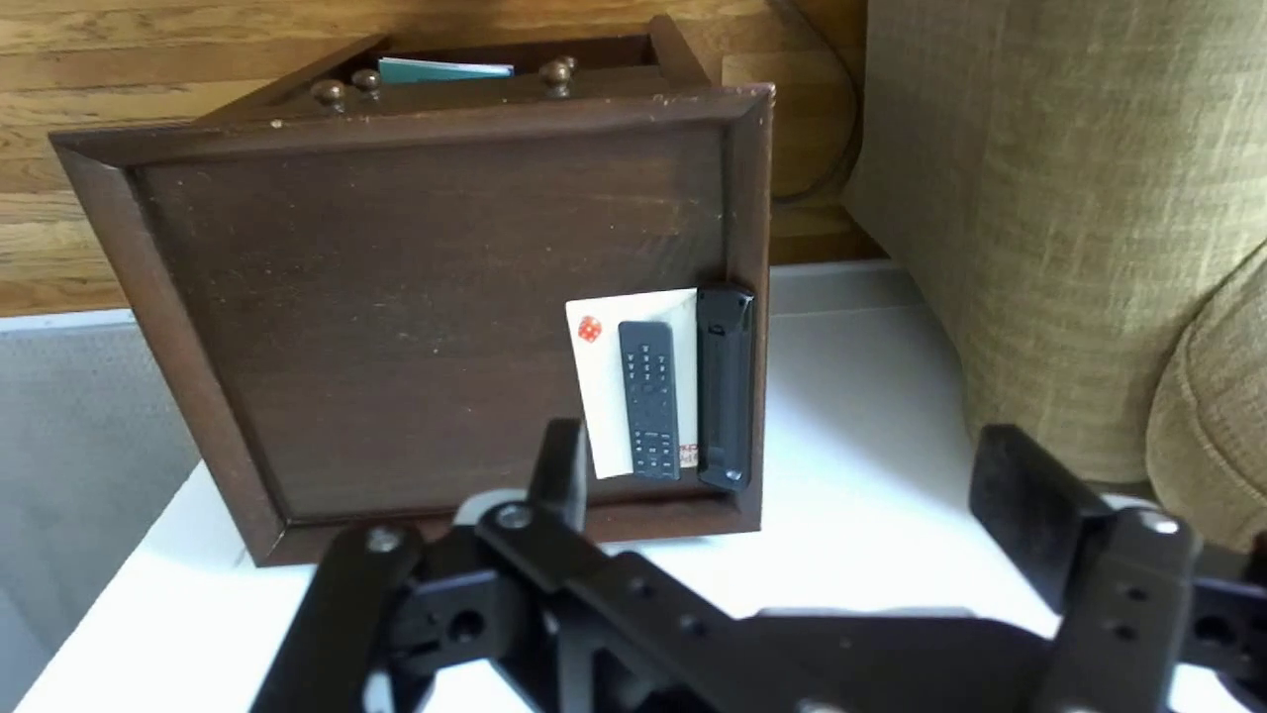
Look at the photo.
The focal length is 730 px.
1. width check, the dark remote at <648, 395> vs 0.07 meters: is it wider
no
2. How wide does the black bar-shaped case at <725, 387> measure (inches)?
1.8 inches
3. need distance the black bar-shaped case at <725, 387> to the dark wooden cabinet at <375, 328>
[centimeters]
30.3 centimeters
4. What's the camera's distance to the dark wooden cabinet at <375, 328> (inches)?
24.5 inches
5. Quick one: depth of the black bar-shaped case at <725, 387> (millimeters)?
616 millimeters
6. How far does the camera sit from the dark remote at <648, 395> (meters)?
0.626 meters
